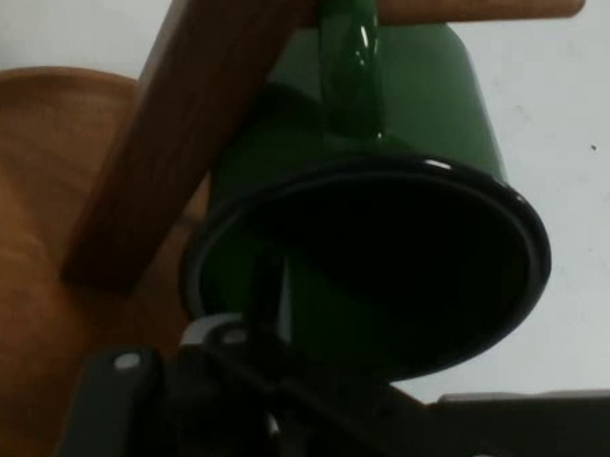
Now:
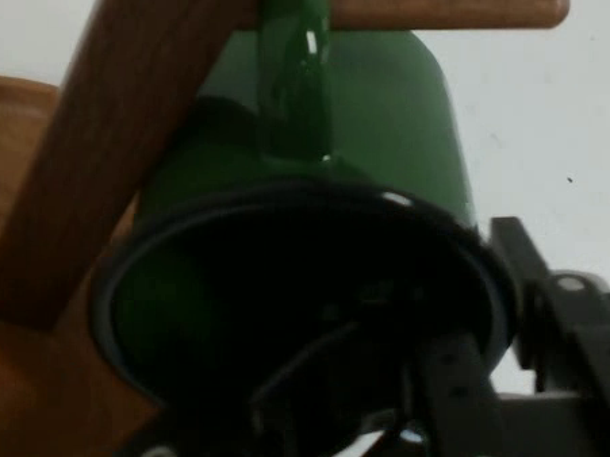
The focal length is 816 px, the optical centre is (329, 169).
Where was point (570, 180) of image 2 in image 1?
[593, 147]
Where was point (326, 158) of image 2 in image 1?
[379, 136]
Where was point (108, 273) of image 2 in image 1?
[194, 240]
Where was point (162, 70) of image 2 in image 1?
[235, 65]
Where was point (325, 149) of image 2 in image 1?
[378, 128]
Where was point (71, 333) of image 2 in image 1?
[146, 296]
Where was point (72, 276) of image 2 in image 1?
[150, 245]
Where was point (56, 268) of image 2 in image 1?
[136, 238]
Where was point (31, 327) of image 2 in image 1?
[112, 292]
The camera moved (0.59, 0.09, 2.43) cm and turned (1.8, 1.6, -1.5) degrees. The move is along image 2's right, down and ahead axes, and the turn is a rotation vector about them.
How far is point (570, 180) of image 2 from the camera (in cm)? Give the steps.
Match in image 1: (593, 147)
Lens distortion: small
Without the rotation = (593, 147) rotated by (-1.8, -1.6, 1.5) degrees = (568, 179)
Disparity in x = 568 - 570 = -2 px, too small to triangulate
Estimated depth: about 43.6 cm
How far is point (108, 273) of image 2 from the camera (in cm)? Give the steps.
Match in image 1: (194, 240)
Lens distortion: small
Without the rotation = (194, 240) rotated by (-1.8, -1.6, 1.5) degrees = (168, 262)
Disparity in x = 168 - 108 = 60 px
Pixels from centre = 168 - 329 = -161 px
Depth = (focal length * move right - pixels from centre * move ahead) / disparity = (816 * 0.59 - (-161) * 2.43) / 60 = (481.44 - (-391.23)) / 60 = 872.67 / 60 = 14.5 cm
